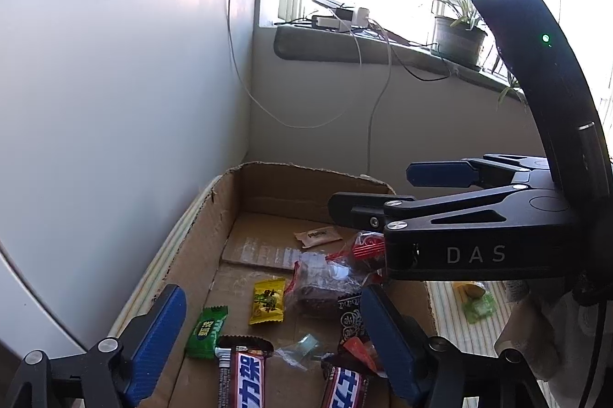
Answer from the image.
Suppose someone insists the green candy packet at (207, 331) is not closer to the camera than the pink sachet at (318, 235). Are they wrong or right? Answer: wrong
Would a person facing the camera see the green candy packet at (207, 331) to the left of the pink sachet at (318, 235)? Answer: no
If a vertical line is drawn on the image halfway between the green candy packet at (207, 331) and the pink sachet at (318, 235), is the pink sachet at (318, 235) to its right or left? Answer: right
